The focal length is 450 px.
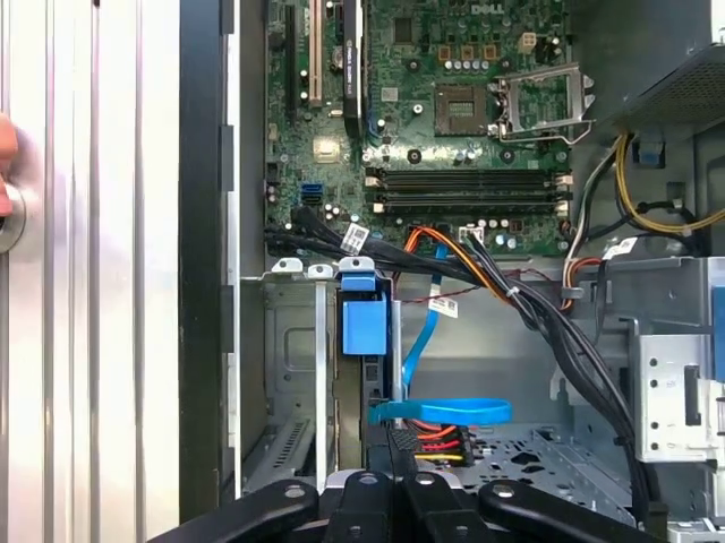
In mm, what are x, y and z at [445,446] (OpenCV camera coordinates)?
(44, 86, 230)

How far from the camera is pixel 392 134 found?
1.193 feet

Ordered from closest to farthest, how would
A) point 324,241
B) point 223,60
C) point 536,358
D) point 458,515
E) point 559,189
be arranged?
1. point 458,515
2. point 223,60
3. point 324,241
4. point 559,189
5. point 536,358

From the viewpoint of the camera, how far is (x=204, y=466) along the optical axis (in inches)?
8.01

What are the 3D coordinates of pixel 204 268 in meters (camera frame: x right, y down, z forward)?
(-0.071, -0.004, 0.205)

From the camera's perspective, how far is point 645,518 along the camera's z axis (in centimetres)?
21.0

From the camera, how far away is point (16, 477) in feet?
1.244

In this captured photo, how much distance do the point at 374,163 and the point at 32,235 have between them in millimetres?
303

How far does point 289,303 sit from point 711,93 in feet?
1.068

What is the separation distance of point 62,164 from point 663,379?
46.6 cm

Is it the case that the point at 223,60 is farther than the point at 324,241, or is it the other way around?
the point at 324,241

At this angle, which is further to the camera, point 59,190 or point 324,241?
point 59,190

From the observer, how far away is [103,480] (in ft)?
1.245

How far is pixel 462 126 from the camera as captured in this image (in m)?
0.361

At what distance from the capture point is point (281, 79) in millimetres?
365

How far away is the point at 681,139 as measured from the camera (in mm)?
365

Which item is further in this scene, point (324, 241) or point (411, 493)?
point (324, 241)

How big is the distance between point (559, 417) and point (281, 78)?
0.363 meters

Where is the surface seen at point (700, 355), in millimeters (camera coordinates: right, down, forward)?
(163, 37, 212)

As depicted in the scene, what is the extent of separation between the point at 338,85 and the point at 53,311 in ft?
1.016

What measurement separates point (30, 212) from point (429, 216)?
13.55 inches

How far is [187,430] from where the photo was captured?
204mm

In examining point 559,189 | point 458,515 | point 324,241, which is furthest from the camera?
point 559,189
